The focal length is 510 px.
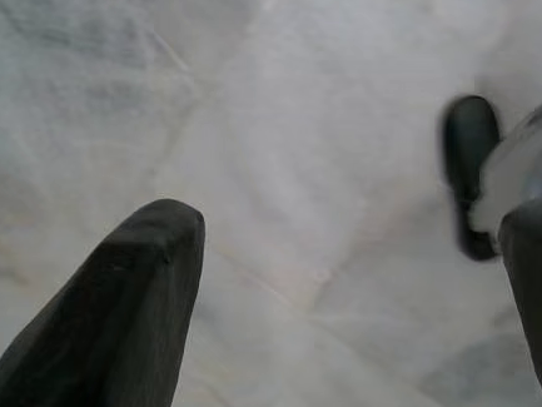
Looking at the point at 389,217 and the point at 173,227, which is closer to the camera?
the point at 173,227

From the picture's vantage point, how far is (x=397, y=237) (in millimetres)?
616

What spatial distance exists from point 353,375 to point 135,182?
38.8 cm

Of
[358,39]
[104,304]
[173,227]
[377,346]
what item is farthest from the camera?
[377,346]

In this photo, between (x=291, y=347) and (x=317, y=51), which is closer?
(x=317, y=51)

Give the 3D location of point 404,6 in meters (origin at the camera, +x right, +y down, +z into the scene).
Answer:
(0.149, -0.219, 0.549)

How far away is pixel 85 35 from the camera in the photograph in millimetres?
659

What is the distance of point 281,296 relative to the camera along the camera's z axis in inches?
26.83

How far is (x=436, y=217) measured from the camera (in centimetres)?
59.7

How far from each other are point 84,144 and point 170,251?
26.12 inches

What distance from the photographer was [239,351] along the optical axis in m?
0.72

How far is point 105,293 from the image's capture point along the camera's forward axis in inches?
2.62

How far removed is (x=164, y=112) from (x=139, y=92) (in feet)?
0.13

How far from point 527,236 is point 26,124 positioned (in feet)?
2.41

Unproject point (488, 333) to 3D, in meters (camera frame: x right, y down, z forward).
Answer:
(0.272, 0.163, 0.615)

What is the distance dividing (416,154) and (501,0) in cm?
19.0

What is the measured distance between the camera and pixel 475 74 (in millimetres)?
547

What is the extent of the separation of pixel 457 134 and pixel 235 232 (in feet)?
1.00

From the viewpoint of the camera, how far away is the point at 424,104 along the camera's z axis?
56.9 centimetres

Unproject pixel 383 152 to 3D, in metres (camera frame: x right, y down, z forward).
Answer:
(0.134, -0.061, 0.596)

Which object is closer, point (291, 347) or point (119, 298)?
point (119, 298)

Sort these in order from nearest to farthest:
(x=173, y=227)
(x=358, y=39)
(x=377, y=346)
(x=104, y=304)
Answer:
(x=104, y=304)
(x=173, y=227)
(x=358, y=39)
(x=377, y=346)

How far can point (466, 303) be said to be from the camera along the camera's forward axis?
2.015 ft
